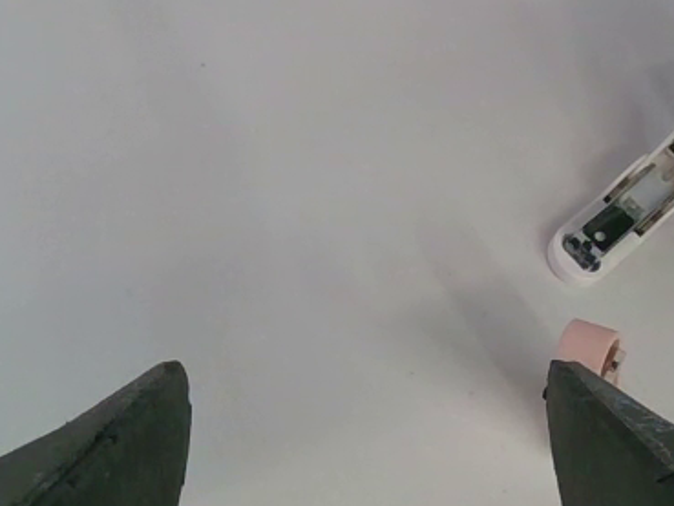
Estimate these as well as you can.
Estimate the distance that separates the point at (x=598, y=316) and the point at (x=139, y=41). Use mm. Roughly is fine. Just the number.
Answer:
232
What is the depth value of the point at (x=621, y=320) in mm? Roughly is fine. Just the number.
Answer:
323
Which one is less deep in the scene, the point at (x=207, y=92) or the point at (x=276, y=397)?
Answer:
point at (x=276, y=397)
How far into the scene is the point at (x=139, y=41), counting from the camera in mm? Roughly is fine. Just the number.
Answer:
357
